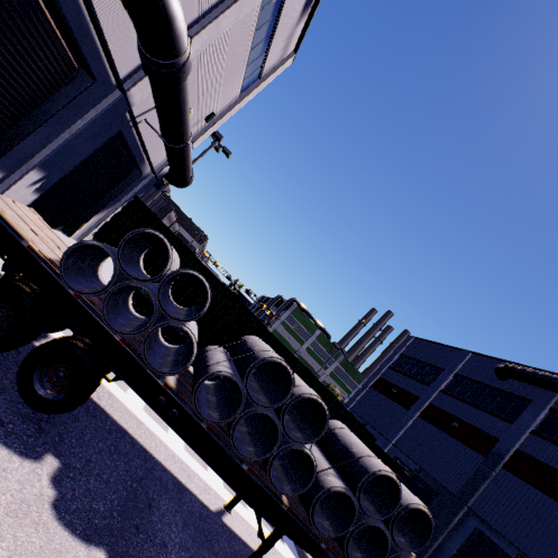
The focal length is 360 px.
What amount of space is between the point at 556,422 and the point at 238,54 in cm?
2582

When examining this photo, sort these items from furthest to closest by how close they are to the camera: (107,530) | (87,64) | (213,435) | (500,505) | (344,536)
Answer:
(500,505) > (87,64) > (344,536) > (213,435) > (107,530)

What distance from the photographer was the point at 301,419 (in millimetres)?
6969

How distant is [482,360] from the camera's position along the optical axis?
97.1 ft

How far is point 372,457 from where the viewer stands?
6919 millimetres

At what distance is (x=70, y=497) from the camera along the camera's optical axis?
174 inches

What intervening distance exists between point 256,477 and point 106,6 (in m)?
9.50

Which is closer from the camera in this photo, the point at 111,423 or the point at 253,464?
the point at 253,464

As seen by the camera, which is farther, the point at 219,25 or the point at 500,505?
the point at 500,505

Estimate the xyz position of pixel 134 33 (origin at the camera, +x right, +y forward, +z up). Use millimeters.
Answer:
(-3506, 8331, 5906)

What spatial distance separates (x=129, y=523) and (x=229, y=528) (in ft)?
10.4

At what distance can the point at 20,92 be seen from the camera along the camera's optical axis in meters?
7.45

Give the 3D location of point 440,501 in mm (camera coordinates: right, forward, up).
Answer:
(9783, 22930, -13615)

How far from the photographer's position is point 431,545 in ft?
69.0

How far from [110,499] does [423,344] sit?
3597cm

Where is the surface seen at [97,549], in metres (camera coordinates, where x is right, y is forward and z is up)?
(-2.17, 4.16, -3.20)

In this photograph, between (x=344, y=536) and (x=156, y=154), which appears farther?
(x=156, y=154)

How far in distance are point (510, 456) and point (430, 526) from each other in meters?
19.8

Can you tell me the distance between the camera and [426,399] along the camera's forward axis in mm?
30299

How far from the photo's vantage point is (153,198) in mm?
21422

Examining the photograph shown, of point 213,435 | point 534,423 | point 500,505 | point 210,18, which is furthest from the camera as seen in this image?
point 534,423

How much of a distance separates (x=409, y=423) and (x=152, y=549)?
1124 inches

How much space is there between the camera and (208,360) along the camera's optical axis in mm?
6630
